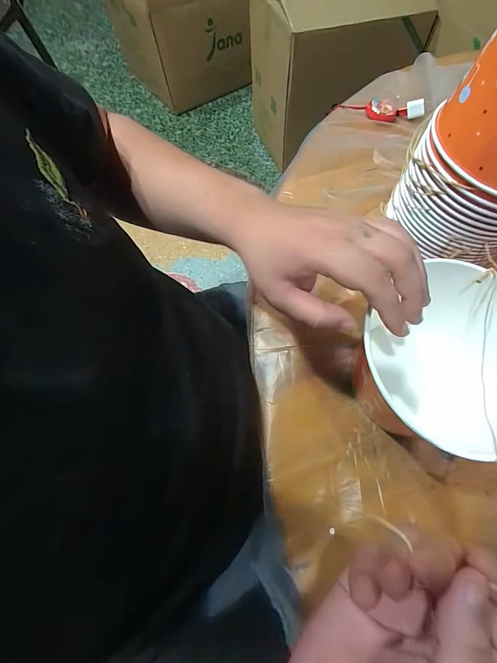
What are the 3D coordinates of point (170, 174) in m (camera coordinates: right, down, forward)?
(-0.074, -0.157, 0.307)

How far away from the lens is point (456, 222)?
0.31 meters

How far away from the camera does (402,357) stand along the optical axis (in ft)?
1.21

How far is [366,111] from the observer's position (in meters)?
0.50

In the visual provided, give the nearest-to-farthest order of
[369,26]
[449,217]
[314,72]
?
[449,217] → [369,26] → [314,72]

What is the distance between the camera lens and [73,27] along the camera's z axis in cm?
187.4

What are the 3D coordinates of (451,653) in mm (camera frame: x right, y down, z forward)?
(91, 136, 154)

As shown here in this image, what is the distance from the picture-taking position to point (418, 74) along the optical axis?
0.55 metres

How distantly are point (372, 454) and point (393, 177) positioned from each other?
0.41m

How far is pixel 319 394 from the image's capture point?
1.236 ft

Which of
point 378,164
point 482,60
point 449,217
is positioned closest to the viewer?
point 482,60

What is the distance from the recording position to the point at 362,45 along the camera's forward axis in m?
0.92

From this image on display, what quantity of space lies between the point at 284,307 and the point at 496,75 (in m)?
0.26

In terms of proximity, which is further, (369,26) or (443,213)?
(369,26)

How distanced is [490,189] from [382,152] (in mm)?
273

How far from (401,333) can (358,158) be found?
403 mm

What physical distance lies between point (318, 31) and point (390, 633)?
1.34 meters

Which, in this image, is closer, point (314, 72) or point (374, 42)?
point (374, 42)

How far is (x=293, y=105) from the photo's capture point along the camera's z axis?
1.29 metres

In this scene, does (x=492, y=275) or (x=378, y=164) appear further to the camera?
(x=378, y=164)

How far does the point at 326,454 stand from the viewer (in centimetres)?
35.6

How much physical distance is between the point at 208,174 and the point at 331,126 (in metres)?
0.36

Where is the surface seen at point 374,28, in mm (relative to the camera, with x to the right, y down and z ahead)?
(416, -1004, 859)
